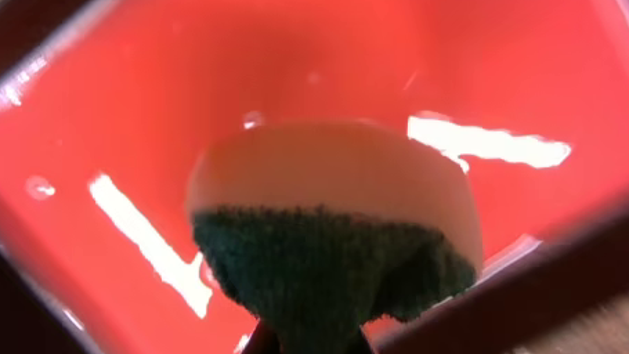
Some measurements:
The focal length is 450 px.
Input: Say which is more distant from the camera: the surface at <335, 328> or the surface at <539, 40>.
Output: the surface at <539, 40>
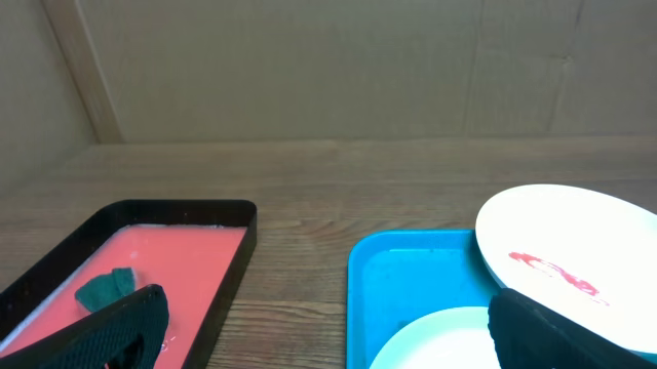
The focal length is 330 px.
Input: Say which is more distant from the camera: the surface at <191, 353> or the surface at <399, 91>.
Output: the surface at <399, 91>
